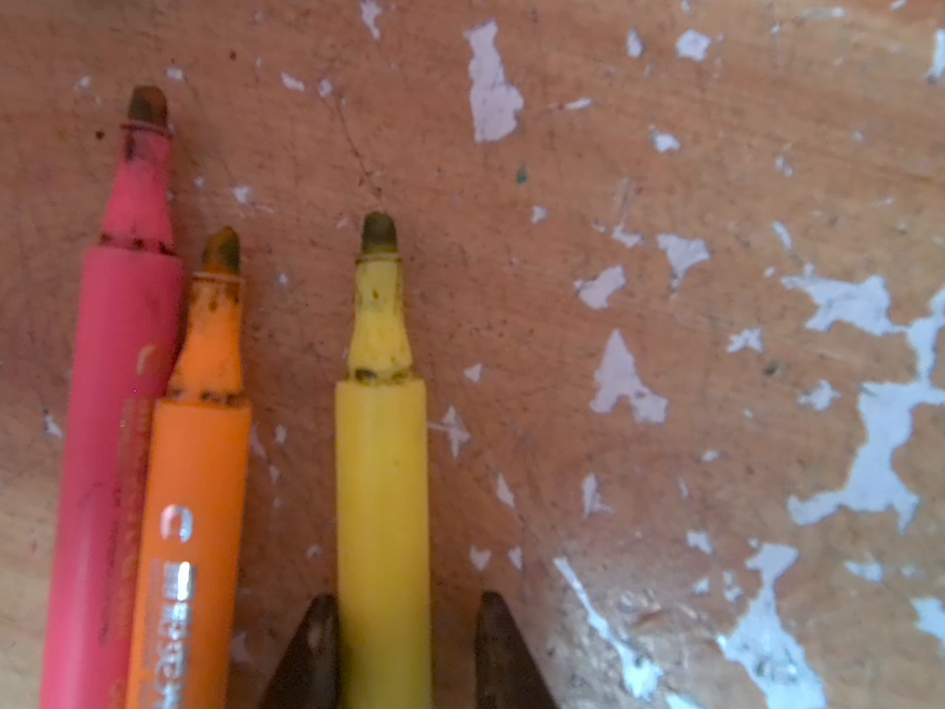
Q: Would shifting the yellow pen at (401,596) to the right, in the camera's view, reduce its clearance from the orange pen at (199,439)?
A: no
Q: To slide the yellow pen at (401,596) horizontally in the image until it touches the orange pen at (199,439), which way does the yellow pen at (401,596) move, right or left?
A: left
